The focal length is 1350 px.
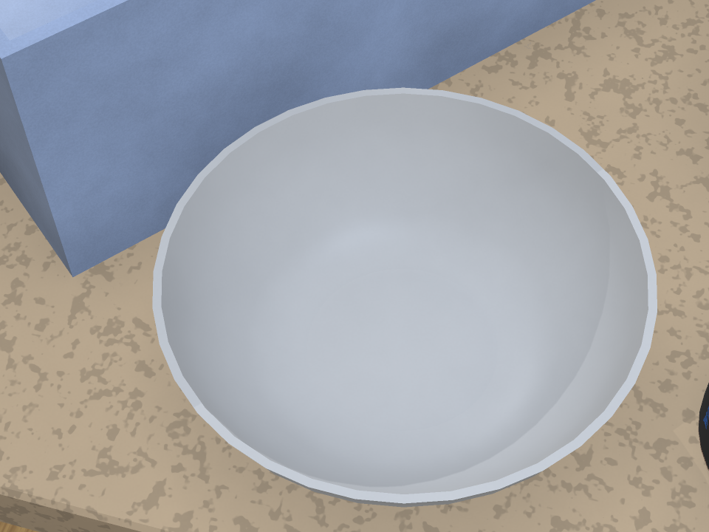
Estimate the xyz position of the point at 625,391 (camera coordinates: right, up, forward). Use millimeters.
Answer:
(87, -40, 431)

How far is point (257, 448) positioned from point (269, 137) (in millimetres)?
124

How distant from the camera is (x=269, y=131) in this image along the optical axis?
0.500 m

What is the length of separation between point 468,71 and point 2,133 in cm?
20.1

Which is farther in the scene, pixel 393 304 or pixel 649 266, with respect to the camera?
pixel 393 304

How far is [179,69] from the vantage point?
0.477m

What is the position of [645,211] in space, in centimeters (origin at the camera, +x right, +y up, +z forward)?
(11.6, 2.2, 53.7)

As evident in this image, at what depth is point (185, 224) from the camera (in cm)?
47.9

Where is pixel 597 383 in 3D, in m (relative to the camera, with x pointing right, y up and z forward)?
(0.082, -0.040, 0.457)

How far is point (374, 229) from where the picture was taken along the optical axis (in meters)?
0.523

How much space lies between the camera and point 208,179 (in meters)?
0.487

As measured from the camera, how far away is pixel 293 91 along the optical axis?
524 mm

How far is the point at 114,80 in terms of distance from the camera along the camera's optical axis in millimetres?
462

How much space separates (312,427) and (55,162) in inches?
5.11

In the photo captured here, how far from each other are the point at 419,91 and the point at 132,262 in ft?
0.427

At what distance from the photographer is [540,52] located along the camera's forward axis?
589 millimetres

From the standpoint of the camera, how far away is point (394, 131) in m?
0.515

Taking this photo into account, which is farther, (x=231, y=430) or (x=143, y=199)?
(x=143, y=199)

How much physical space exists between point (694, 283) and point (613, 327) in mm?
64

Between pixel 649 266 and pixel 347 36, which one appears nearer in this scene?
pixel 649 266

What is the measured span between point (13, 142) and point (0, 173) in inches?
2.86
